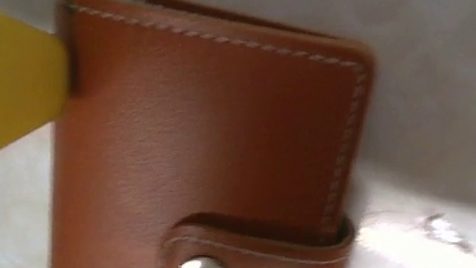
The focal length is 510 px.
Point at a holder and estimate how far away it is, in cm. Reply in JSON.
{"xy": [203, 179], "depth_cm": 10.9}
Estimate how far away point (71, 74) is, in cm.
10.6
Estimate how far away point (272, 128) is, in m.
0.102
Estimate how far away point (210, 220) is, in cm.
11.1
